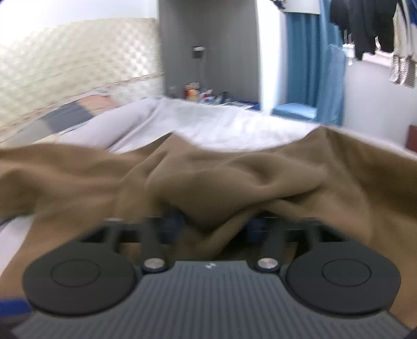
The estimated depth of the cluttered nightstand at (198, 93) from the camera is 1.22 m.
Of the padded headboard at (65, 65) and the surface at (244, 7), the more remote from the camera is the surface at (244, 7).
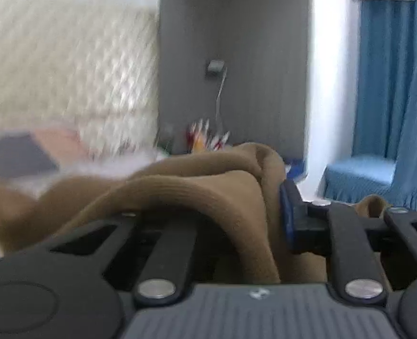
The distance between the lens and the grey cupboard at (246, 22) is 1.49 m.
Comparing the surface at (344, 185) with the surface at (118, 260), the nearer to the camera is the surface at (118, 260).
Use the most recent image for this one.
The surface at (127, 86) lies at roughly 1.22 m from the camera.
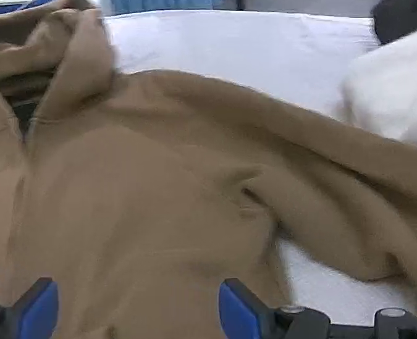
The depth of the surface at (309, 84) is 0.60 m.
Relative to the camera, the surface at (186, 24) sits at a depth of 0.74 m.
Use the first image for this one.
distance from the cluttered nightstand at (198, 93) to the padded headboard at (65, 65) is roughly 0.84 m
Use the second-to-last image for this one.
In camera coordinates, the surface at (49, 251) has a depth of 0.07 m.
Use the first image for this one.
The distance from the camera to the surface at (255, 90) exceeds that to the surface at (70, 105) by 0.60 m.
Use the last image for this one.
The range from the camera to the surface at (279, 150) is 0.45 m.
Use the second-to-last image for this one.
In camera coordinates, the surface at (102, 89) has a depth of 1.14 m.
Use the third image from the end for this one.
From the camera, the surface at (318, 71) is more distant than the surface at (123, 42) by 0.61 m.
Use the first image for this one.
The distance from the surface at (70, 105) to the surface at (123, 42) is 0.47 m.
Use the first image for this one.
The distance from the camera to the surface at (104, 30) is 0.67 m.
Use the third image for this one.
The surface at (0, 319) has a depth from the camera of 0.09 m.
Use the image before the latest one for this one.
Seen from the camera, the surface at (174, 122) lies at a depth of 1.45 m.
